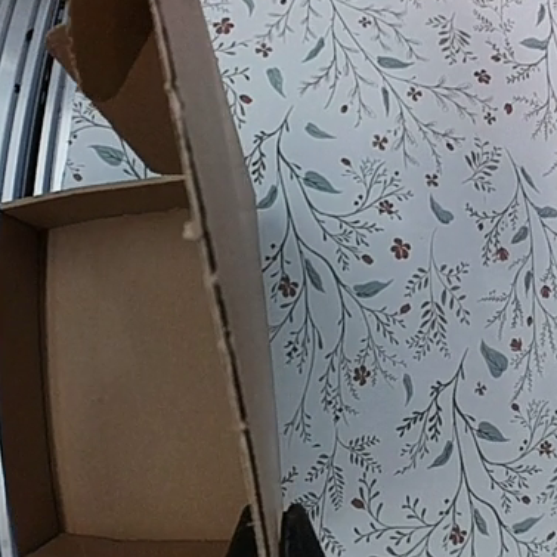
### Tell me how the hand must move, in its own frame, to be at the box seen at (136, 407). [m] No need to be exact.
Left 0.10 m, down 0.16 m, forward 0.22 m

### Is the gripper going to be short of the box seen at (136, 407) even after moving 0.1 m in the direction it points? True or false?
True

